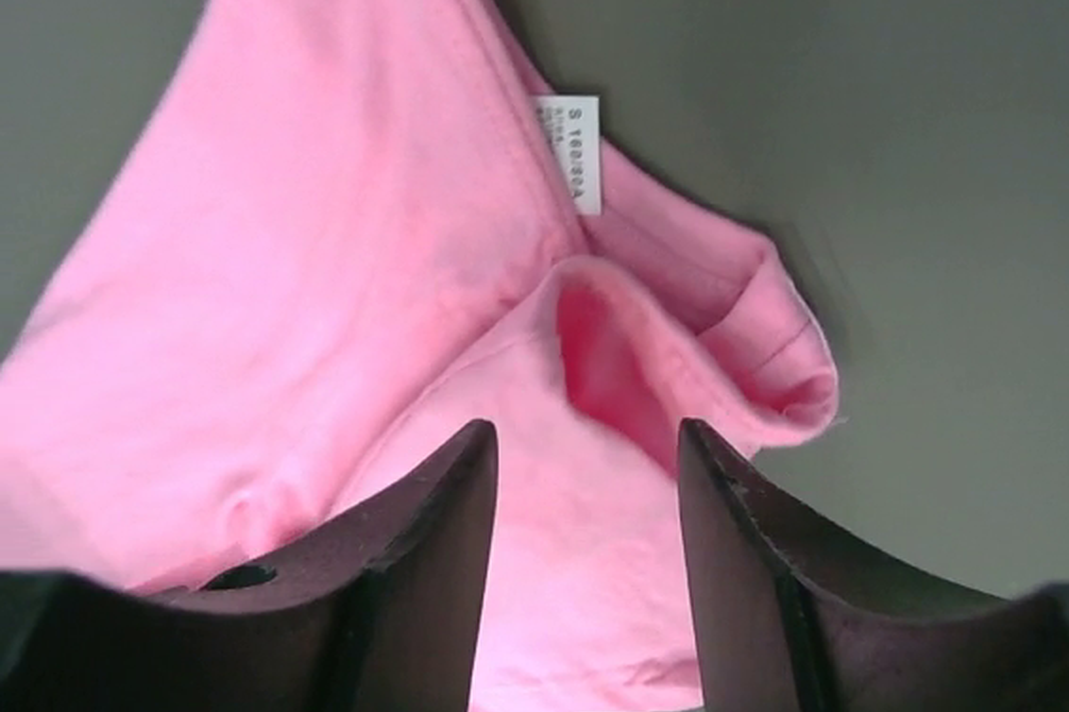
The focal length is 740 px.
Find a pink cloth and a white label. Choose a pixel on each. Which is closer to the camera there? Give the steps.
Pink cloth: pixel (337, 259), depth ≈ 23.3 cm
White label: pixel (569, 116), depth ≈ 18.6 cm
Comparison: 18.6 < 23.3
Answer: white label
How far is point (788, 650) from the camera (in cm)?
6.7
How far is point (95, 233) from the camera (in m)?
0.265
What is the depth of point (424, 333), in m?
0.232
